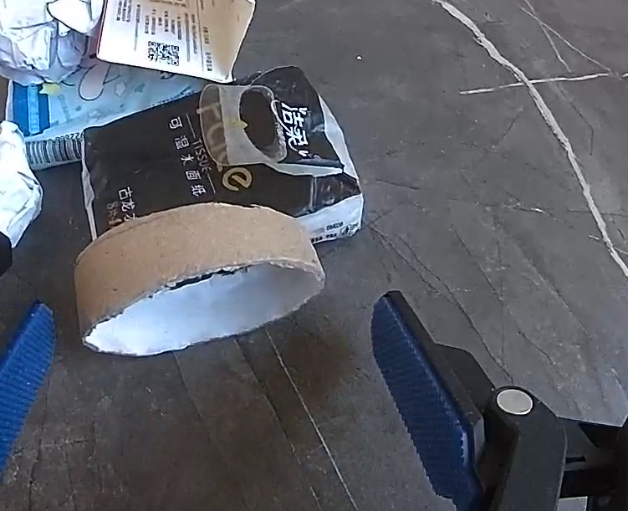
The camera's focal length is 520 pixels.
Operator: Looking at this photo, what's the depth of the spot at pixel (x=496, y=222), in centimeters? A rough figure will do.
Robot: about 16 centimeters
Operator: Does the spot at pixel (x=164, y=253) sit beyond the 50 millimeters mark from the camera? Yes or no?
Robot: yes
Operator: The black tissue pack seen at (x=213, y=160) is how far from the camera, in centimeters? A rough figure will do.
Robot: about 14 centimeters
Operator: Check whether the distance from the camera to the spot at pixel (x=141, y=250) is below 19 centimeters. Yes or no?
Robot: yes
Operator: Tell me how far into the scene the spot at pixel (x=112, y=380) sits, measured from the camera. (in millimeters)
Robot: about 127 millimeters
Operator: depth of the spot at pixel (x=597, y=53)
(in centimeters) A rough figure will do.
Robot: about 21 centimeters
